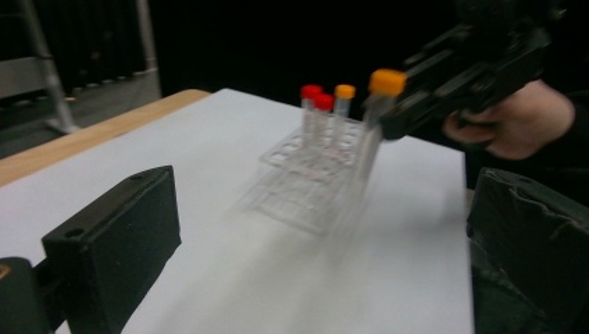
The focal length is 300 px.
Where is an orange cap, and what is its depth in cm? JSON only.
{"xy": [386, 80], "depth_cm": 19.8}
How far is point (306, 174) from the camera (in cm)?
30.2
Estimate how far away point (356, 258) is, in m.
0.308
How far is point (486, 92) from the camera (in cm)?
20.5
